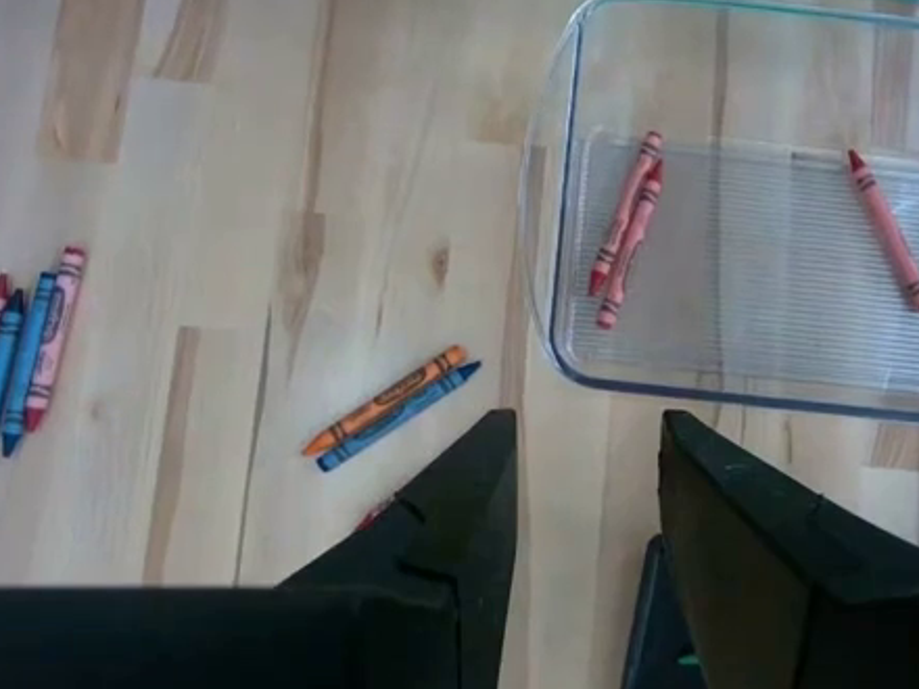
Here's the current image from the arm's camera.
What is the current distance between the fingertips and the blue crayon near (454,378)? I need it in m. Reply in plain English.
0.232 meters in a straight line.
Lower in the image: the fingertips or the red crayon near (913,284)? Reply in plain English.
The fingertips are lower in the image.
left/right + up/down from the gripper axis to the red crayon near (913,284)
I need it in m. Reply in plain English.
The sideways and vertical offset from the gripper's axis to the red crayon near (913,284) is 0.187 meters right and 0.044 meters down.
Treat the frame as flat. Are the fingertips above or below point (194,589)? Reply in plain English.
In the frame, the fingertips are above point (194,589).
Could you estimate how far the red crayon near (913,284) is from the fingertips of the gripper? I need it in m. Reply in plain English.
Approximately 0.310 meters.
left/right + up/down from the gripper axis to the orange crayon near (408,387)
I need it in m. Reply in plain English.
It's 0.073 meters left and 0.086 meters down in the gripper's frame.
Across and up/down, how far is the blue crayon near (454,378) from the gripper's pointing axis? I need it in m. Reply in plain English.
The alignment correction needed for the blue crayon near (454,378) in the gripper's own frame is 0.051 meters left and 0.083 meters down.
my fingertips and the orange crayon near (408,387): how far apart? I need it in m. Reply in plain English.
Something like 0.237 meters.
